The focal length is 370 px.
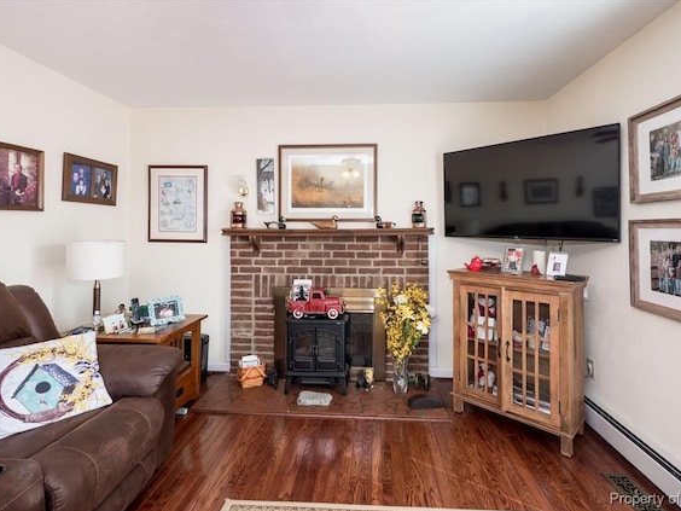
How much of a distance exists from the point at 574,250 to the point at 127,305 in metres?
3.99

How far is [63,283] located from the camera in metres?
2.86

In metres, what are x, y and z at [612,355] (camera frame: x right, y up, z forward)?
(1.73, -0.64, 2.27)

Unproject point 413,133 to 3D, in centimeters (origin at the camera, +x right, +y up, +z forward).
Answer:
(67, 111, 332)

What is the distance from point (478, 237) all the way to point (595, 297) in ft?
2.96

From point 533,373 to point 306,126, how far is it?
2721 mm

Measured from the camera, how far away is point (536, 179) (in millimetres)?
2482

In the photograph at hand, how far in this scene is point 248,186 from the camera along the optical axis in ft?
11.3

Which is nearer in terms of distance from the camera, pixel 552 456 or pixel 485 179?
pixel 552 456

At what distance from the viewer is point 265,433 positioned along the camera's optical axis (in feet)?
8.15

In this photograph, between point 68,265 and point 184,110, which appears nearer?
point 68,265

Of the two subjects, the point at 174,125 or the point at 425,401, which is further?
the point at 174,125

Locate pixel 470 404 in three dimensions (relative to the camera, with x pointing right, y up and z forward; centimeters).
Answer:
(99, -113, 275)

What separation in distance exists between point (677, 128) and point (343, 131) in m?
2.36

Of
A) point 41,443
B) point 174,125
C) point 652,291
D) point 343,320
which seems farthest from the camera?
point 174,125

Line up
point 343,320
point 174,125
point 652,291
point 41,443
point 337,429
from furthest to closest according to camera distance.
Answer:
1. point 174,125
2. point 343,320
3. point 337,429
4. point 652,291
5. point 41,443

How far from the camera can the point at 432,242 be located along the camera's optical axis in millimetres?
3318

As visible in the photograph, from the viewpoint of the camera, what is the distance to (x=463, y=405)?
107 inches

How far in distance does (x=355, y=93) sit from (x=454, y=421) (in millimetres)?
2662

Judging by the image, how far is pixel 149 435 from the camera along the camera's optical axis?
1.78 metres

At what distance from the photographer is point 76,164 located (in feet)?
9.68

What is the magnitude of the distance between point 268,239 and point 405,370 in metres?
1.68

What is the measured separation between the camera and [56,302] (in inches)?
111
